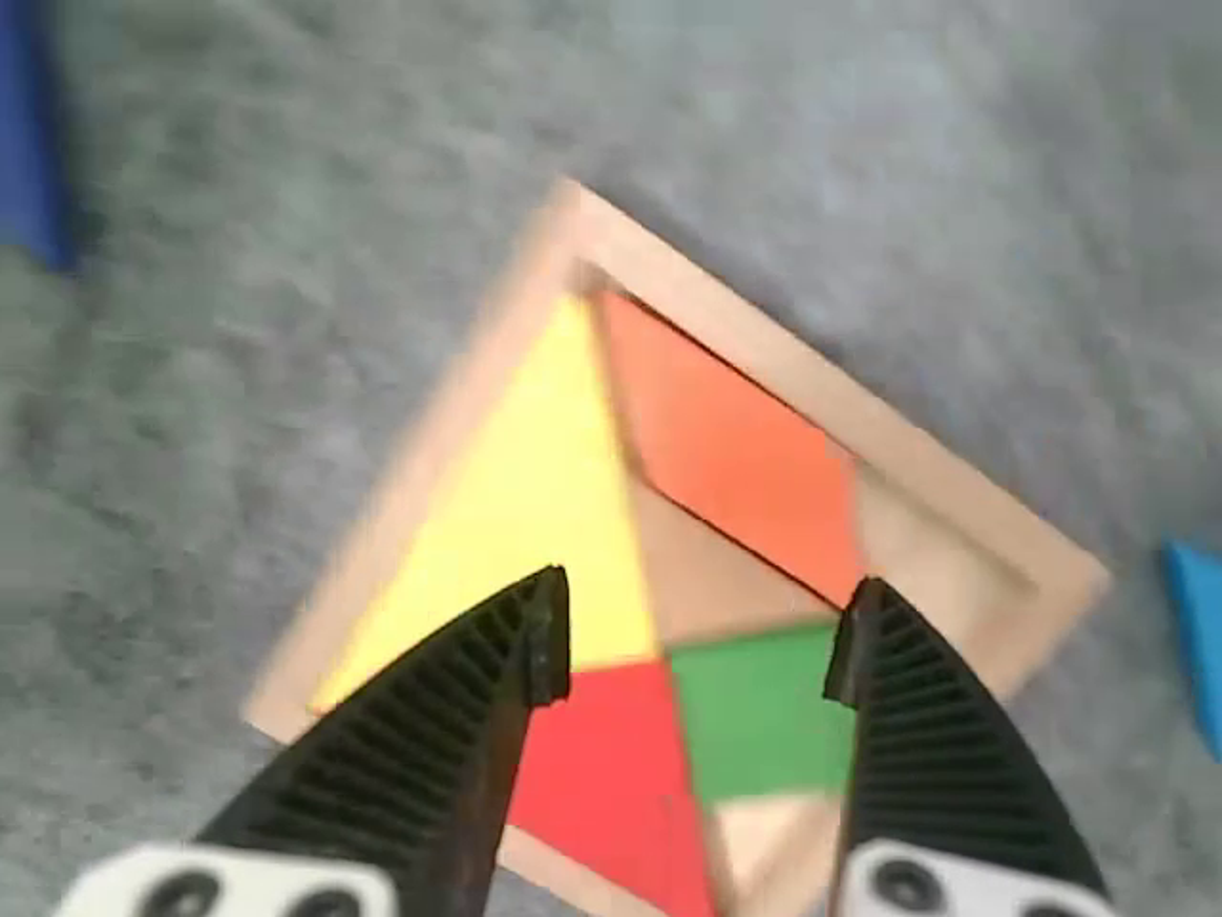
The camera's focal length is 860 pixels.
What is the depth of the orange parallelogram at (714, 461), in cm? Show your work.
True size ~ 2.6 cm
Edges: (683, 507), (763, 390)
Size in pixels = sqrt((763 - 683)**2 + (507 - 390)**2) = 142 px
Distance = focal length * true size / size in pixels = 860 * 2.6 / 142 = 15.7 cm
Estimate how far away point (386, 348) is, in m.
0.158
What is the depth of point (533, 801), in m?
0.175
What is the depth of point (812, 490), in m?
0.157
